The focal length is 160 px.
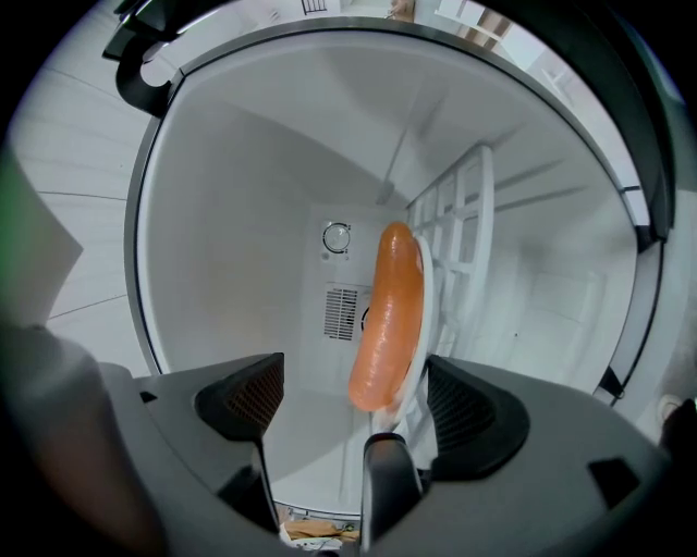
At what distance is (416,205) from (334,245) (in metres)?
0.123

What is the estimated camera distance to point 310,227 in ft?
0.754

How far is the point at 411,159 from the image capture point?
0.094m

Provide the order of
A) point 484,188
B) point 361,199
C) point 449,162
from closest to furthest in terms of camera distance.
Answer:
1. point 484,188
2. point 449,162
3. point 361,199

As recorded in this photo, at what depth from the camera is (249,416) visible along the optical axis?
49 mm

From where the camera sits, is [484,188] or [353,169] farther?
[353,169]

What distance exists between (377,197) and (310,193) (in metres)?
0.079

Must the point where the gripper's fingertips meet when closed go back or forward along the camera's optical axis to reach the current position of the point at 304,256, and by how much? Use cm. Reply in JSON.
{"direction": "forward", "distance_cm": 12.8}

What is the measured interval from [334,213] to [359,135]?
0.152m

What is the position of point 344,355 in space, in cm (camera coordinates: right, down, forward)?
(-1.0, 13.5, 26.6)

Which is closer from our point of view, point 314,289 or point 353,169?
point 353,169

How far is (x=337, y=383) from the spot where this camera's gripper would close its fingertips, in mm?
223

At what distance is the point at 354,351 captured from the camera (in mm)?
265

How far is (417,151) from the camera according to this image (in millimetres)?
84

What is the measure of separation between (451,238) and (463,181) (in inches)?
1.58

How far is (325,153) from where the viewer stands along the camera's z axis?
100mm

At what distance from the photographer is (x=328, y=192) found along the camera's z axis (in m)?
0.178

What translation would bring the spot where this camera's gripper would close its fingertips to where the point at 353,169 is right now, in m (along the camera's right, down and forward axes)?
(0.009, -0.141, 0.013)

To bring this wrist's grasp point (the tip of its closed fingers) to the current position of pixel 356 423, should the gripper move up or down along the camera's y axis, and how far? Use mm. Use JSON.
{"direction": "down", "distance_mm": 196}

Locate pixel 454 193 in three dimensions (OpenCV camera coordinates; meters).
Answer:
(0.071, -0.057, 0.094)

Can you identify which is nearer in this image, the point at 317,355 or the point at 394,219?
the point at 394,219

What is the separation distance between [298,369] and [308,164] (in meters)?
0.305

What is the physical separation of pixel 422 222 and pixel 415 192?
0.032 m

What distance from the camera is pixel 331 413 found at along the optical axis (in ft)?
0.778

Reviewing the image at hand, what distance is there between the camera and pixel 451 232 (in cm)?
9.8

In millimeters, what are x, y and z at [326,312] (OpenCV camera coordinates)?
(-39, 57, 256)

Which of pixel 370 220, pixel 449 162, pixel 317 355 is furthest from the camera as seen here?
pixel 317 355
